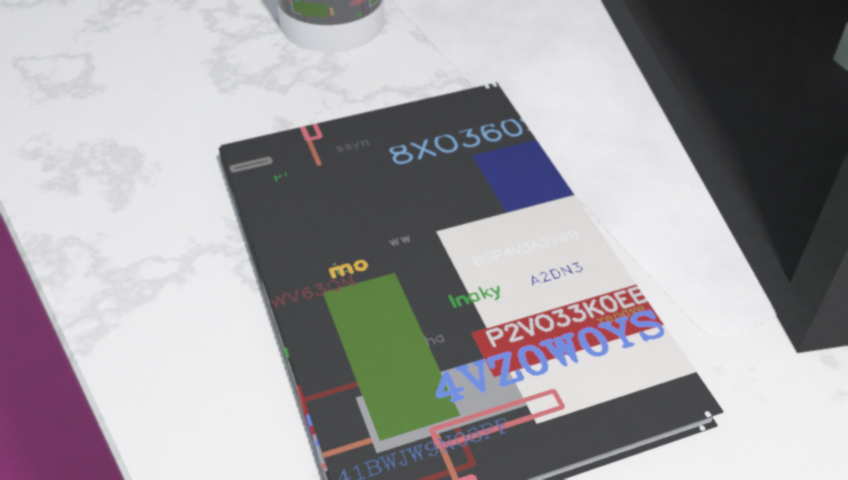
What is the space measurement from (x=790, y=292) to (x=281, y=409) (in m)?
0.18

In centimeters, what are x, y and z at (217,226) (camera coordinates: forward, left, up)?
(36.9, 8.1, 0.5)

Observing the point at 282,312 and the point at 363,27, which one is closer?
the point at 282,312

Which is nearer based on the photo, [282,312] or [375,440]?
[375,440]

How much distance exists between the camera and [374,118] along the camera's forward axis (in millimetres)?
400

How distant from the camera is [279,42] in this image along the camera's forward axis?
0.45 m

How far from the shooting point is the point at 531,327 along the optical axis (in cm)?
32.3

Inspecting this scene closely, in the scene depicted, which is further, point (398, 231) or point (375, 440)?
point (398, 231)

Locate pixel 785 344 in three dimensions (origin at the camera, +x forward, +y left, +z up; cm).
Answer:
(33.0, -12.7, -3.7)

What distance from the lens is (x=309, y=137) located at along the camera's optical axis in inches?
15.41

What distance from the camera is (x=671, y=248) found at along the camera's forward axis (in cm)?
36.1

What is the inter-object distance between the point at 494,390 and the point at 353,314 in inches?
2.24

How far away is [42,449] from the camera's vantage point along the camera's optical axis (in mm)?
1079

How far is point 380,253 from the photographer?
0.35m

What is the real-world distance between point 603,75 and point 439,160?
104 millimetres

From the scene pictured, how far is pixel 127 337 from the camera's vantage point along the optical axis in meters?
0.33

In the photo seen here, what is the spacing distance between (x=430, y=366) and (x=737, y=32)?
23.1 centimetres
